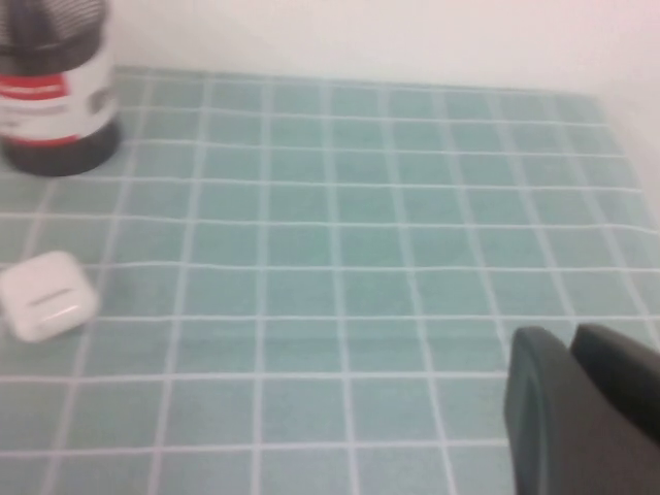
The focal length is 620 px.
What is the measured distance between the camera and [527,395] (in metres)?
0.113

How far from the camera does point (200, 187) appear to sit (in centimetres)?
55.7

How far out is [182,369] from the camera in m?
0.438

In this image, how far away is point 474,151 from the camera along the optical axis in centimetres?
64.3

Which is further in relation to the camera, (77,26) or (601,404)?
(77,26)

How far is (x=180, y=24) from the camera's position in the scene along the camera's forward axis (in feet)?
2.065

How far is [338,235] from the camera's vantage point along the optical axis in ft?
1.780

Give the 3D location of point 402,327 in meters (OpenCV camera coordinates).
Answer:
(0.058, 0.052, 0.484)

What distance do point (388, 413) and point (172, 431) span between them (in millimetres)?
146

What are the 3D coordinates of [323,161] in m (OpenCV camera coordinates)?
(-0.005, -0.096, 0.601)

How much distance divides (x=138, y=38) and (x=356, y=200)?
28.2cm

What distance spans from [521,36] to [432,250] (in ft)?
0.951

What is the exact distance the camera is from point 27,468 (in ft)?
1.252

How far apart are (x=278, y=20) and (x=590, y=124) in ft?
1.183

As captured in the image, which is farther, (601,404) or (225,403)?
(225,403)

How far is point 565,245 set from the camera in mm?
566

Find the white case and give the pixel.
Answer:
(44, 295)

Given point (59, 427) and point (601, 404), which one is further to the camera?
point (59, 427)
